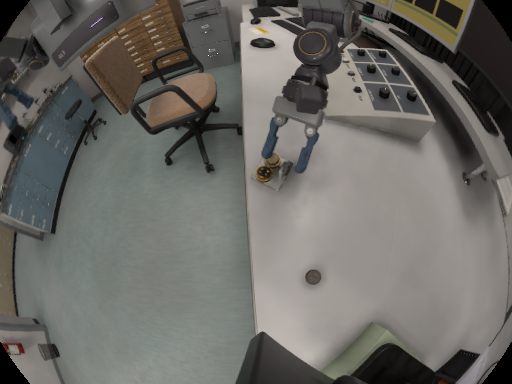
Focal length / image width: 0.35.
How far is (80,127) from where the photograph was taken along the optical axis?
1.617 m

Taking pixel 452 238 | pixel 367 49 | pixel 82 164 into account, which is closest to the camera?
pixel 452 238

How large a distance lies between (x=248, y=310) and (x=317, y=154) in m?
0.932

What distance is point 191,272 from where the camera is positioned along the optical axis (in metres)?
0.976

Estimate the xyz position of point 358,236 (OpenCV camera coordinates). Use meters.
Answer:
(0.182, 0.079, 0.274)

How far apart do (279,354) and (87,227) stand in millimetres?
1976

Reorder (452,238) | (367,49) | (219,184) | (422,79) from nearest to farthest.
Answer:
(452,238)
(367,49)
(422,79)
(219,184)

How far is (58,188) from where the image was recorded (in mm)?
1279

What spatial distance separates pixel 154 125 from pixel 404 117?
1.096 metres

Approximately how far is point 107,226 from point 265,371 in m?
1.682

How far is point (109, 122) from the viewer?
68.15 inches

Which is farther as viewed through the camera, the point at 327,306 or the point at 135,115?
the point at 135,115

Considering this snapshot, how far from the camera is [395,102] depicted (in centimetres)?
31.1

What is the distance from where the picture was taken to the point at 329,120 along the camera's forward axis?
0.376 m

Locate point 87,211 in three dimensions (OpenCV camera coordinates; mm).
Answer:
(-1710, 198, 1232)

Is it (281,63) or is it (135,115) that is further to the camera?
(135,115)

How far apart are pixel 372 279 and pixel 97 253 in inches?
72.08

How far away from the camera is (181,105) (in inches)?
33.24

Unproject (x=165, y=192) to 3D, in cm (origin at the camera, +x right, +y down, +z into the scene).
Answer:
(-66.9, 0.4, 120.5)

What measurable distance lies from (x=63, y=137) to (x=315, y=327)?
3089 millimetres

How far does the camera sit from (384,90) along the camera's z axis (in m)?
0.313

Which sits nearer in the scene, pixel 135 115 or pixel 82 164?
pixel 135 115

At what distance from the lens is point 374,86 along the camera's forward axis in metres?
0.351
